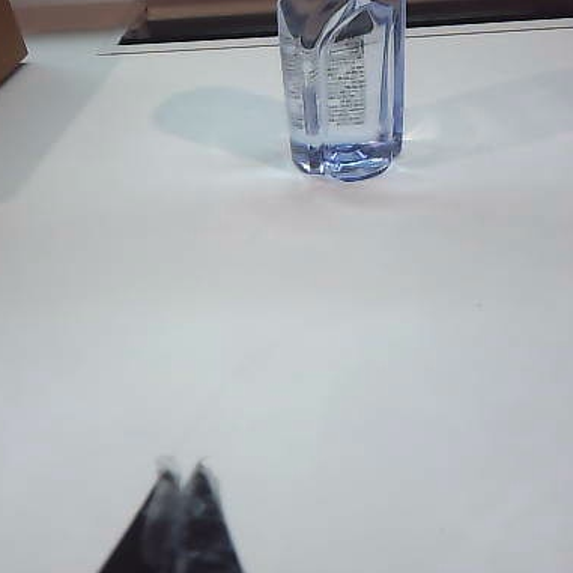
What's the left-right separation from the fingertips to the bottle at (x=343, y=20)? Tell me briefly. Just about 4.6 centimetres to the right.
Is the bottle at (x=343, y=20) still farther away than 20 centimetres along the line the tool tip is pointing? Yes.
